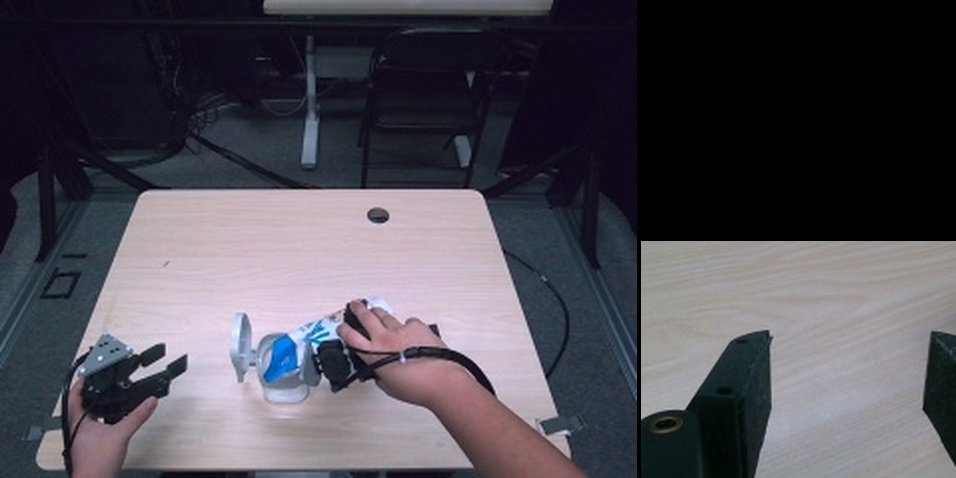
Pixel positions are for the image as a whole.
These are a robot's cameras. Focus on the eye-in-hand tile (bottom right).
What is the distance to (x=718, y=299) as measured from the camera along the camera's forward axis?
0.24m

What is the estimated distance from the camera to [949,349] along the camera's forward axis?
0.10m

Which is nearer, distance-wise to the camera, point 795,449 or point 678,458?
point 678,458

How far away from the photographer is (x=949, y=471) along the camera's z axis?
0.609ft

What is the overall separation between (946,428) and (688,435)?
6.5 cm

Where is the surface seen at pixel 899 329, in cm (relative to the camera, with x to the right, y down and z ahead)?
(6.6, -2.0, 24.4)

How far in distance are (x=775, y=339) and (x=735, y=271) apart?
2.54 inches

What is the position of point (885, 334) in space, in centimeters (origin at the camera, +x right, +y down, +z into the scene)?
(5.6, -1.6, 24.0)

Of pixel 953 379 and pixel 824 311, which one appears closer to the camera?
pixel 953 379

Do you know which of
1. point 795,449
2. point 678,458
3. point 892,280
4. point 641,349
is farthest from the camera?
point 892,280

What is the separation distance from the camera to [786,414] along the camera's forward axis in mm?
196

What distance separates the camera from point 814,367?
0.713 feet

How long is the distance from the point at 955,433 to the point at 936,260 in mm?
237

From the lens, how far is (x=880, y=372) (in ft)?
0.72

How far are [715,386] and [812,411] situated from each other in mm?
122

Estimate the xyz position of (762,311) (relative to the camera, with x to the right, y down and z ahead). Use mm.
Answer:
(-22, -30, 239)

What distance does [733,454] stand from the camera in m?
0.08

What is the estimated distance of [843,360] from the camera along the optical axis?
0.731ft

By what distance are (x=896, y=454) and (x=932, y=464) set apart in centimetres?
1.9

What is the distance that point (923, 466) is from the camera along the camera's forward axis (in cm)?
18.6

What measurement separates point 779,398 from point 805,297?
0.08 m

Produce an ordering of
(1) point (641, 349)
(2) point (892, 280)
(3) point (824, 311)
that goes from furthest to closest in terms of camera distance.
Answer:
(2) point (892, 280), (3) point (824, 311), (1) point (641, 349)
